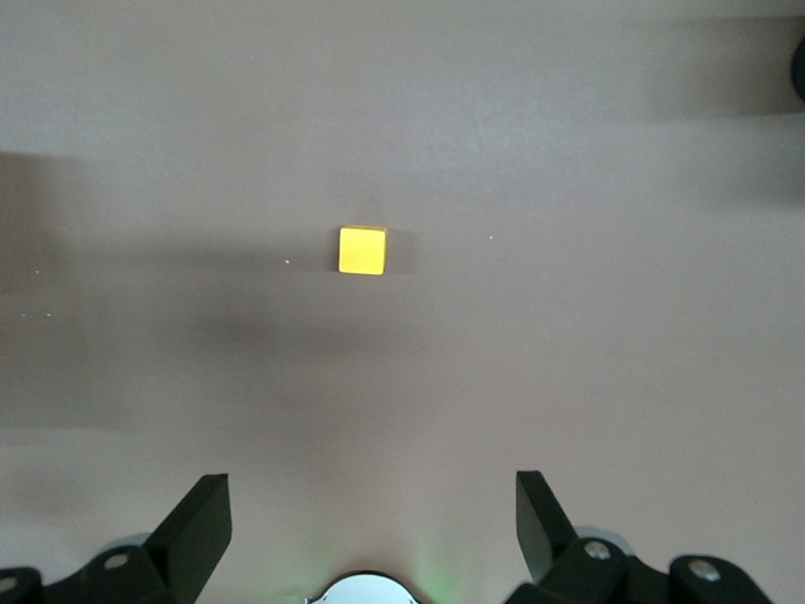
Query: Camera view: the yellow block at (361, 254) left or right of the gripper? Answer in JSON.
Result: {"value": "left"}
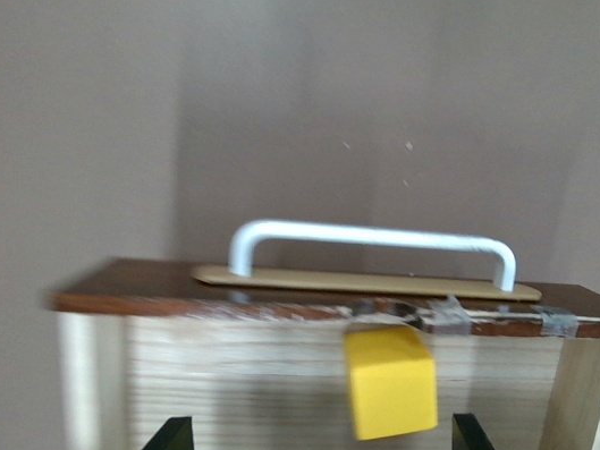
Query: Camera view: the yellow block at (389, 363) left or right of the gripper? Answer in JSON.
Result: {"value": "right"}
